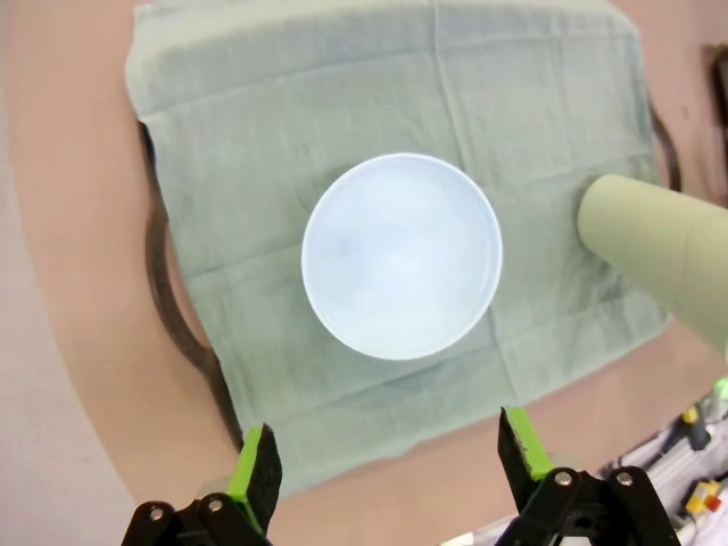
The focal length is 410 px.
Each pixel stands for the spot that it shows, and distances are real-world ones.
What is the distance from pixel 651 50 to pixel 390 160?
39.6cm

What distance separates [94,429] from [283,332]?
16.1 centimetres

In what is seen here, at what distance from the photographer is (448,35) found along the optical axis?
0.255 m

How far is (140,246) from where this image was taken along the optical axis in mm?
236

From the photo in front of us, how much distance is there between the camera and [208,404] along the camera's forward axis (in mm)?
267

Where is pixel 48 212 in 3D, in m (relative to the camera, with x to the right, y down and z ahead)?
(-0.200, -0.045, 0.211)

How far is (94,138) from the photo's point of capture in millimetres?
213

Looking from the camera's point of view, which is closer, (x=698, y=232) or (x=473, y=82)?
(x=698, y=232)

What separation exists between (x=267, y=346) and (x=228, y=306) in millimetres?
37

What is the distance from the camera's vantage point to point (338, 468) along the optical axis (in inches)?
12.20

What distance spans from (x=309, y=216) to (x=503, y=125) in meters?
0.162

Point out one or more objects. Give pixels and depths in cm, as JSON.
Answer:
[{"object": "pale blue bowl", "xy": [400, 256], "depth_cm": 26.2}]

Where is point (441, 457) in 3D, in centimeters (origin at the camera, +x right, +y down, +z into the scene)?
(7.5, 15.8, 34.2)

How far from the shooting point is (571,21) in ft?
0.941

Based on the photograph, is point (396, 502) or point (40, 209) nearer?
point (40, 209)

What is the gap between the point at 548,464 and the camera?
101mm

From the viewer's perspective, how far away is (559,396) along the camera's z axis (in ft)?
1.236
